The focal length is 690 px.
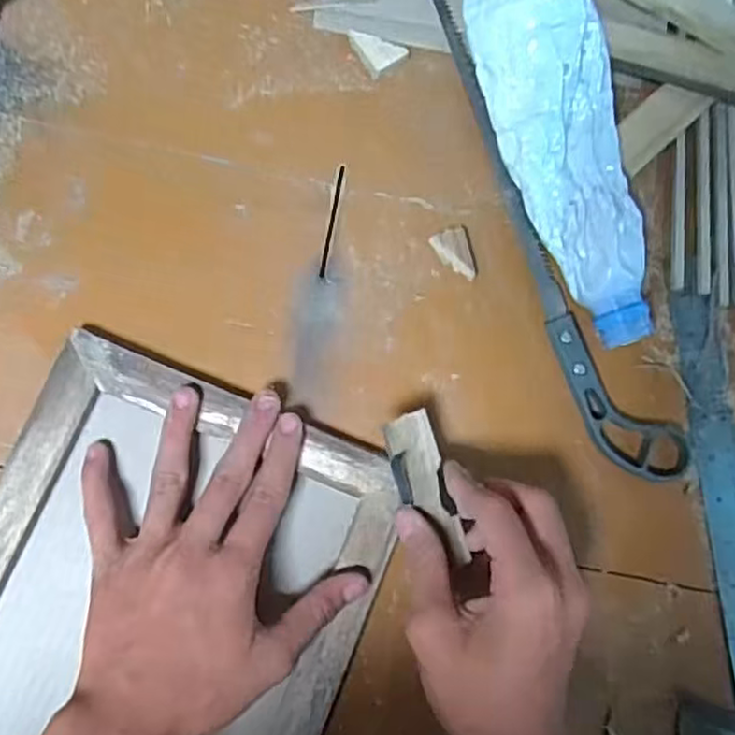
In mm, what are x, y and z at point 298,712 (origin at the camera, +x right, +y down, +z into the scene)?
(-37, 185, 373)

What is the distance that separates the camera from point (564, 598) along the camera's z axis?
31.3 centimetres

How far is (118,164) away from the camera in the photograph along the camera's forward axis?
1.317ft

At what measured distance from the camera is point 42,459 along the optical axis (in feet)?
1.22

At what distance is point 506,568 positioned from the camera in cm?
31.9

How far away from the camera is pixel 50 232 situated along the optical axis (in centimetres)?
39.5

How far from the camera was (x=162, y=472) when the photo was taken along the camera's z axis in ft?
1.19

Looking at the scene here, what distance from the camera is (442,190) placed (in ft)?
1.38

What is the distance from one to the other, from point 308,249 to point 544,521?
0.20m

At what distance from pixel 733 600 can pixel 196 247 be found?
379 millimetres

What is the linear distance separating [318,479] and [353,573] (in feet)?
0.18

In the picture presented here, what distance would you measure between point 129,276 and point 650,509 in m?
0.33

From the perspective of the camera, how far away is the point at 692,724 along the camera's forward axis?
1.320ft

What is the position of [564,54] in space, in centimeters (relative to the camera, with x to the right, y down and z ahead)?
(10.8, -17.2, 38.1)

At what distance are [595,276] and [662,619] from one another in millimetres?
207

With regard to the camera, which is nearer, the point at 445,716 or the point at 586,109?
the point at 445,716

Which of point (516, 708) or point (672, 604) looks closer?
point (516, 708)

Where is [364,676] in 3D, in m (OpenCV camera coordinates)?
(-0.002, 0.173, 0.390)

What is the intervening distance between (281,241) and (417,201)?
0.282 feet

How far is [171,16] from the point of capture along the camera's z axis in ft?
1.35

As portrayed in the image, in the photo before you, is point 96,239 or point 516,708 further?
point 96,239
